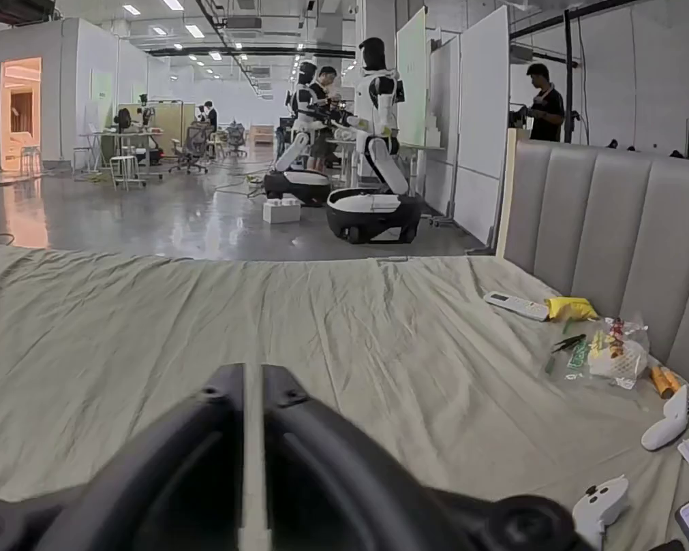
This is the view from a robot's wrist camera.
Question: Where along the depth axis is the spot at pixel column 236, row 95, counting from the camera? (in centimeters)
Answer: 634.5

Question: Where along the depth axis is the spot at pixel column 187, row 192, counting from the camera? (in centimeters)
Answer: 448.7

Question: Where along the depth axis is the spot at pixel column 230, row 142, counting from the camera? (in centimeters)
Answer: 624.5

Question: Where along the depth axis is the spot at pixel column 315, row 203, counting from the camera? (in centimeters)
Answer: 384.7

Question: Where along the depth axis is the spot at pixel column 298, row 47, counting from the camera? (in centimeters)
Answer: 642.9

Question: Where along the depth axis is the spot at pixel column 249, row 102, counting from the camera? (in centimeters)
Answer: 643.6

